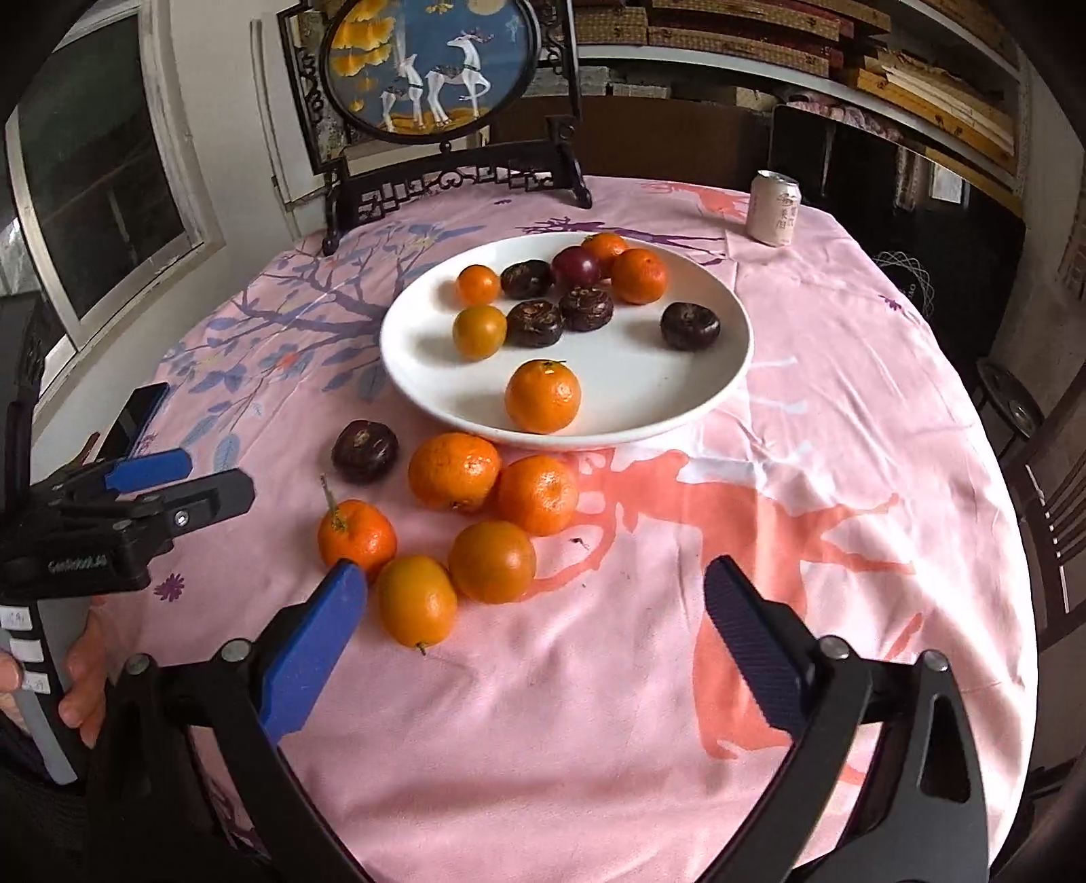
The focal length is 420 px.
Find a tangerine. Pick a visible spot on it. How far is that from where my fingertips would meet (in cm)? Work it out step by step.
Where the fingertips would meet: pixel (540, 558), depth ≈ 12.9 cm
Tangerine: pixel (454, 470), depth ≈ 18.3 cm
Ahead = object depth − fingertip depth = 18.3 − 12.9 = 5.4 cm
Right of the fingertips ≈ -3.8 cm
Down from the fingertips ≈ -2.5 cm
Straight-line distance = √(ahead² + right² + down²) = √(5.4² + (-3.8)² + (-2.5)²) = 7.1 cm
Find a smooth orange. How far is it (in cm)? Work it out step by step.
Pixel: (492, 556)
Opposite edges: (448, 562), (535, 562)
Size in the image = 535 − 448 = 87 px
Physical size ≈ 3.6 cm
Depth = focal length × physical size / size in the image = 420 × 3.6 / 87 = 17.4 cm
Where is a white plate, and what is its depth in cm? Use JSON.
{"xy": [639, 388], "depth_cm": 25.2}
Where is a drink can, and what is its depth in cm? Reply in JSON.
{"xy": [774, 194], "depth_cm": 36.7}
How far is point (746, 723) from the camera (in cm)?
12.7
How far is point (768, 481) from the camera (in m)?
0.201
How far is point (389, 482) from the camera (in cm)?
22.5
